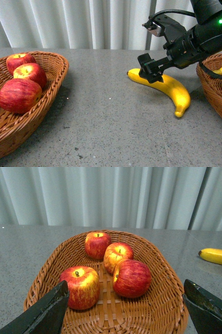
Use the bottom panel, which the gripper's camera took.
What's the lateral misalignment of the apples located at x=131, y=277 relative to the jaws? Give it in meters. right 0.026
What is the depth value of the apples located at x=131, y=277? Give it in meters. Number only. 0.229
